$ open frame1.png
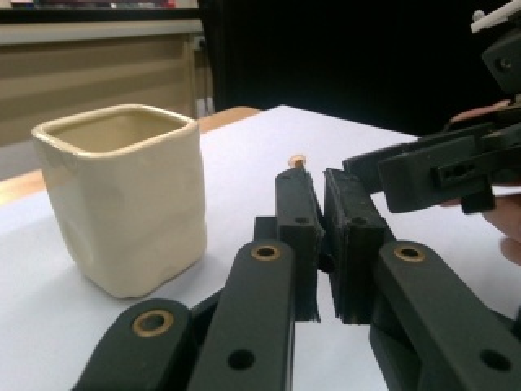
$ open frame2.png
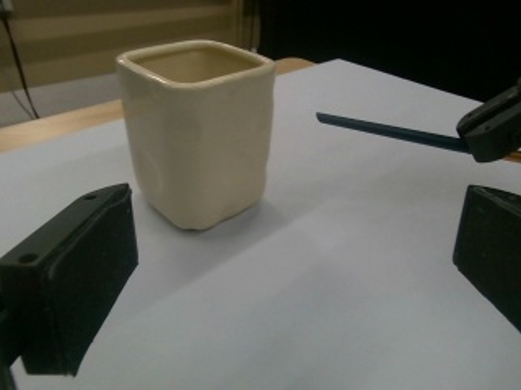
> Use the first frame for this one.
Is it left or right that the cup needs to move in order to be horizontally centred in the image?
Right
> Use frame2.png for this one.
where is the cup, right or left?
Left
